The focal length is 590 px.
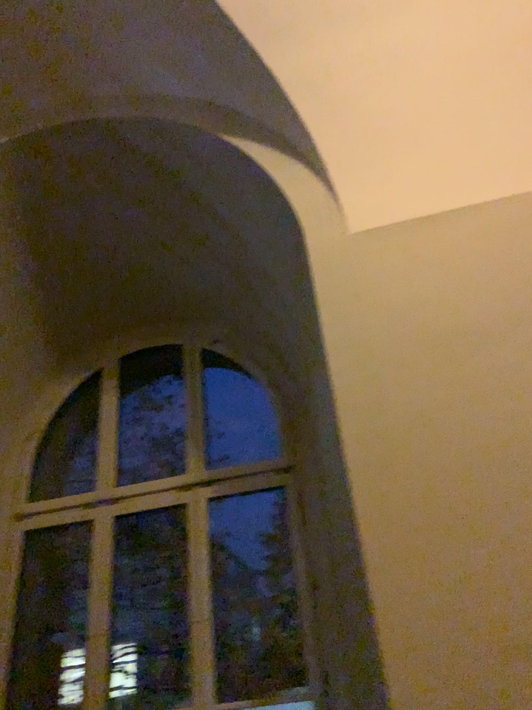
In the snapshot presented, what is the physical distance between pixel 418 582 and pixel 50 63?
2.63 meters

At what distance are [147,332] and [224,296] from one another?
2.32 feet

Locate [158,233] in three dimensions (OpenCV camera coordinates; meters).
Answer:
(-0.57, -0.62, 3.17)

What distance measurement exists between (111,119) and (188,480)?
6.10 ft

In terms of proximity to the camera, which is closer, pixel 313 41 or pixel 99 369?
pixel 313 41

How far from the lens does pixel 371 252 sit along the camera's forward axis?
1.96 metres

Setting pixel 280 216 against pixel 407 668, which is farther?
pixel 280 216

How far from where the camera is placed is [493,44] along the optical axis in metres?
2.11

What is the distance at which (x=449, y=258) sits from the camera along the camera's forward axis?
189 cm

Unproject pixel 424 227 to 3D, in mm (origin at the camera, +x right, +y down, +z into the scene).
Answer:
(533, -402, 1974)

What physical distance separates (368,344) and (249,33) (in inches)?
51.1

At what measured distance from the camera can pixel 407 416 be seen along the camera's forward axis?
65.0 inches

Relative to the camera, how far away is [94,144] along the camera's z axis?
2836 millimetres

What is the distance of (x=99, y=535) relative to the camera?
315 centimetres

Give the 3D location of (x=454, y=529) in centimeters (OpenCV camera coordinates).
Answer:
(47, 45, 147)

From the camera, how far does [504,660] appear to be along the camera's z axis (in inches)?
51.7

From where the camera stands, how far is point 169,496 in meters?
3.19

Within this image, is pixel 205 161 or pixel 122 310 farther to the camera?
pixel 122 310

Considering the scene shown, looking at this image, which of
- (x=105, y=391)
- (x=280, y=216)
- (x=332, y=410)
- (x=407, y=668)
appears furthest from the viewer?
(x=105, y=391)

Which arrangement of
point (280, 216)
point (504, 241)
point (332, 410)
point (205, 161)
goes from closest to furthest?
point (332, 410) < point (504, 241) < point (280, 216) < point (205, 161)

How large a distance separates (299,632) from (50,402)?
6.91 ft

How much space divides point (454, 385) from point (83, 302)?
2559 millimetres

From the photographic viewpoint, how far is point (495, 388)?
164cm
